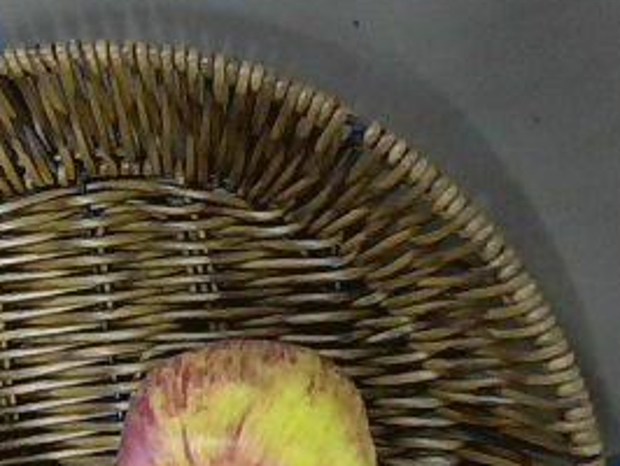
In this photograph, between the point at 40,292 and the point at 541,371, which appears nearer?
the point at 541,371

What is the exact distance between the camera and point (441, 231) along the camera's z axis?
281 mm

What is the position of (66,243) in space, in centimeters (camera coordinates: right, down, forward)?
(-7.0, 0.3, 31.0)

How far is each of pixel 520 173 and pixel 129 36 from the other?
0.385 ft

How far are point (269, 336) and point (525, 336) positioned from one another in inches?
2.86

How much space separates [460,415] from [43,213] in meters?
0.131

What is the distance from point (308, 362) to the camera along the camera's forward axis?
0.270 meters

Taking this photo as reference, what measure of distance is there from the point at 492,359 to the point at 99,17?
145 millimetres

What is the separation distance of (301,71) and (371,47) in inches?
0.81

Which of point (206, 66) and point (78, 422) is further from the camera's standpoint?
point (78, 422)

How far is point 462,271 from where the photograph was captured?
0.934ft

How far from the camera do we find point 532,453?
0.295m

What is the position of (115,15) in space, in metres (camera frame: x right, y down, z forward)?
(-0.055, -0.062, 0.308)

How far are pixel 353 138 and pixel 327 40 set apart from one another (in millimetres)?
45

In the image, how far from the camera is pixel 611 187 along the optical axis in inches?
12.02

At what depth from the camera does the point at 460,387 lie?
30.2cm

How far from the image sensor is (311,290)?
0.309m

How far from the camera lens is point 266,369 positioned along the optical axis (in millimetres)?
265

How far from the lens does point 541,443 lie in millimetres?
291

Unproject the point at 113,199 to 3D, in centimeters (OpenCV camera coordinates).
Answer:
(-5.6, -1.0, 30.9)

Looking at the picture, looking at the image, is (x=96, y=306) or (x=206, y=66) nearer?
(x=206, y=66)
